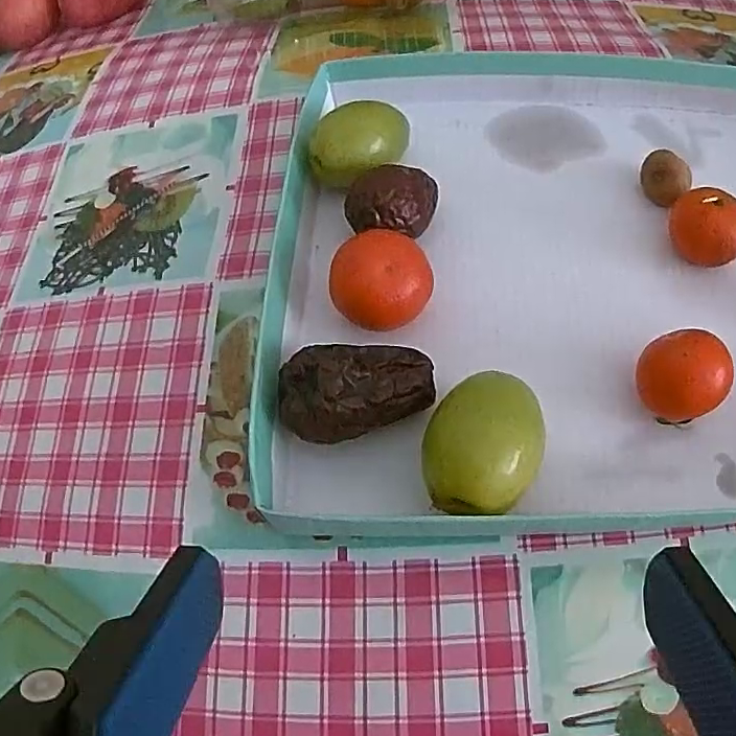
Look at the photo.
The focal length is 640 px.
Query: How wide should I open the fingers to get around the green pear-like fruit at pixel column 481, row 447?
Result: 3.8 cm.
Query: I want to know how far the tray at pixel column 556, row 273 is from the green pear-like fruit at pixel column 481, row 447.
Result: 10.1 cm.
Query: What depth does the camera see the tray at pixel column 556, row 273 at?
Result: 26.3 cm.
